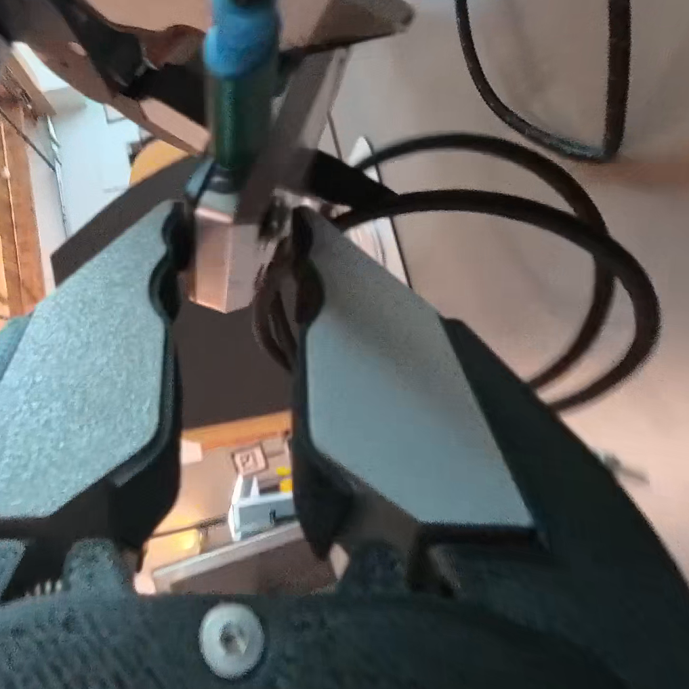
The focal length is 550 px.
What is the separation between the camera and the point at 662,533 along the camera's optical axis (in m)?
0.309

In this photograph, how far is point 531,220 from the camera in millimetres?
165

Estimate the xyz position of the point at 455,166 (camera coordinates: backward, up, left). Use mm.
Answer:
(-400, 132, -76)

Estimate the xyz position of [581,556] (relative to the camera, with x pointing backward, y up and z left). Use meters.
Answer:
(-0.071, -0.022, -0.024)

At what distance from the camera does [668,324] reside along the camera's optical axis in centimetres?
26.2

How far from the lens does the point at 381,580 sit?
64 millimetres

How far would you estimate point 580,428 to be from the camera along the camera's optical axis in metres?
0.351

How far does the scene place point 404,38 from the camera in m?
0.419

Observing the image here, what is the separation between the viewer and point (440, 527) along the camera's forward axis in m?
0.070

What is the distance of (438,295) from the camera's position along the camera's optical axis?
1.645 feet

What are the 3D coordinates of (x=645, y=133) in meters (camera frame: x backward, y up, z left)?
(-0.239, 0.089, -0.118)

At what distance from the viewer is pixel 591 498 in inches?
3.02
